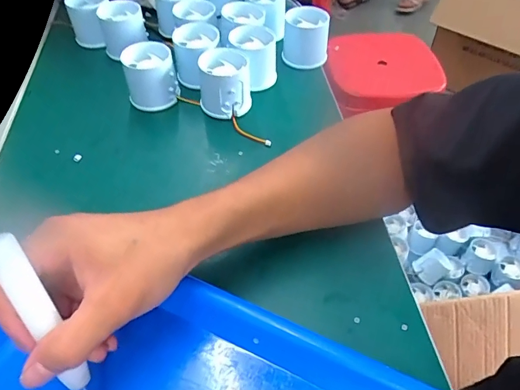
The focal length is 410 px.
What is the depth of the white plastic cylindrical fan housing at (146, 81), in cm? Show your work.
Edges: (142, 41), (158, 111)
True size ~ 7.8 cm
Size in pixels = sqrt((158 - 142)**2 + (111 - 41)**2) = 72 px
Depth = focal length * true size / size in pixels = 410 * 7.8 / 72 = 44.4 cm
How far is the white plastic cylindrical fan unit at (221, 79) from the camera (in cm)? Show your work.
Edges: (224, 47), (224, 119)
True size ~ 7.8 cm
Size in pixels = 119 - 47 = 72 px
Depth = focal length * true size / size in pixels = 410 * 7.8 / 72 = 44.4 cm
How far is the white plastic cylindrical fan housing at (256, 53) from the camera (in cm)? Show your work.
Edges: (252, 24), (252, 91)
True size ~ 7.8 cm
Size in pixels = 91 - 24 = 67 px
Depth = focal length * true size / size in pixels = 410 * 7.8 / 67 = 47.7 cm
